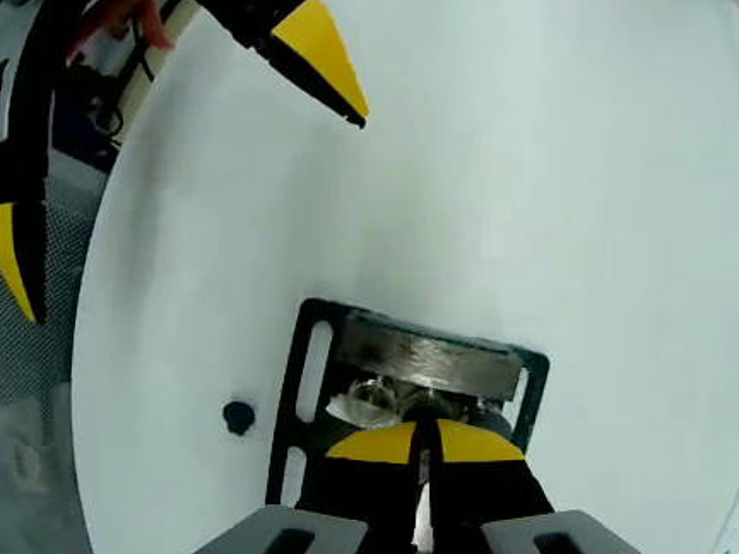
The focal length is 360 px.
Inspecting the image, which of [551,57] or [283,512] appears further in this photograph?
[551,57]

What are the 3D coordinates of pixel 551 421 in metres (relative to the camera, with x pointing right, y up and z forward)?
(0.101, -0.085, 0.178)

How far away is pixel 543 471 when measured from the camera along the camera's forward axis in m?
0.175

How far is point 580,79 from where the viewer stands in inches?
7.56

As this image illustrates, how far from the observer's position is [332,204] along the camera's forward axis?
0.651ft

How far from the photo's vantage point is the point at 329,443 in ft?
0.598

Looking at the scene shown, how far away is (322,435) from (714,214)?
308mm

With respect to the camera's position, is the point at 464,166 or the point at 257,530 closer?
the point at 257,530

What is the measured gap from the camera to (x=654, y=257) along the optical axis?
17.9cm

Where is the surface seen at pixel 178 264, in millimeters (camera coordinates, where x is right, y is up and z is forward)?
(-119, 6, 204)

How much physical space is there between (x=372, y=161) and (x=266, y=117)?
0.077m

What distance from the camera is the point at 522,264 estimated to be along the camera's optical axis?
18.7cm

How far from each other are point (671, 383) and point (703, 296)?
6.7cm

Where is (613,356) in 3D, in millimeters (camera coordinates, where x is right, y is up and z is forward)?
(142, -50, 177)

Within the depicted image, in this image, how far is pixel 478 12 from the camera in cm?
20.2

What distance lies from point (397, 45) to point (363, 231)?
12.9cm

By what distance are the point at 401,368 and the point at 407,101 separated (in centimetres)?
15.3

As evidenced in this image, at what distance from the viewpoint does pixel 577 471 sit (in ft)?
0.566

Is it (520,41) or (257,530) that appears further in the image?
(520,41)

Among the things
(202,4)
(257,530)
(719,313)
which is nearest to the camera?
(257,530)

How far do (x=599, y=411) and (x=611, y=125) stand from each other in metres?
0.187

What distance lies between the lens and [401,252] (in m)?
0.193

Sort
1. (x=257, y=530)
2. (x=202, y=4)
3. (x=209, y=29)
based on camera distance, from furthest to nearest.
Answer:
(x=209, y=29) → (x=202, y=4) → (x=257, y=530)
